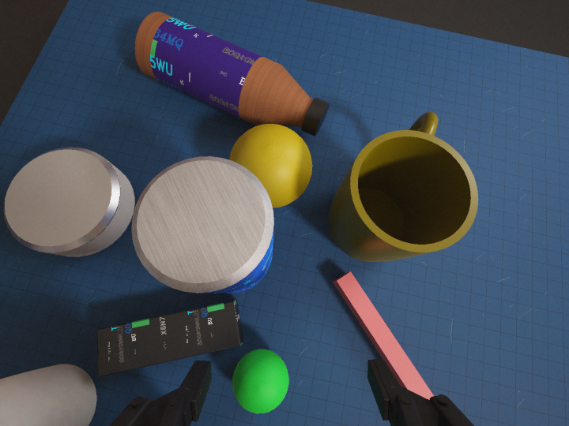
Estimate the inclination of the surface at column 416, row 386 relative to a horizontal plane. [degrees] 0
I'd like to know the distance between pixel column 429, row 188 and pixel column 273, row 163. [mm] 117
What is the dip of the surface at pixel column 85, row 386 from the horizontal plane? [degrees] 86
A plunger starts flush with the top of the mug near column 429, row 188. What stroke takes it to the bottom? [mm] 86
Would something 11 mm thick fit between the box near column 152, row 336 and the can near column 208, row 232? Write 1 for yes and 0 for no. 0
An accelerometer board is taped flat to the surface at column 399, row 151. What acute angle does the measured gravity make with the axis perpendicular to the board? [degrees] 90
